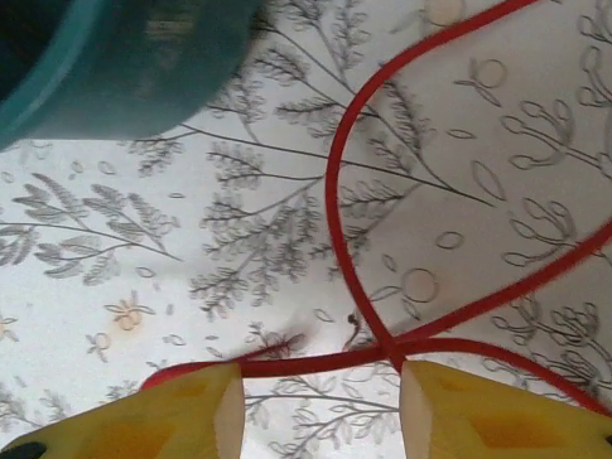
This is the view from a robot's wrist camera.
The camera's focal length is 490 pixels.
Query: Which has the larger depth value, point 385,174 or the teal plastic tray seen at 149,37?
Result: Point 385,174
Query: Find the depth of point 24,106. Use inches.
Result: 3.2 in
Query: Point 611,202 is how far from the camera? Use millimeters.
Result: 107 mm
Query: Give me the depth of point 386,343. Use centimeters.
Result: 12.9 cm
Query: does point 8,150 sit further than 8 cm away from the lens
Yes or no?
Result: Yes
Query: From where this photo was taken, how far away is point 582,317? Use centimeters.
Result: 11.1 cm
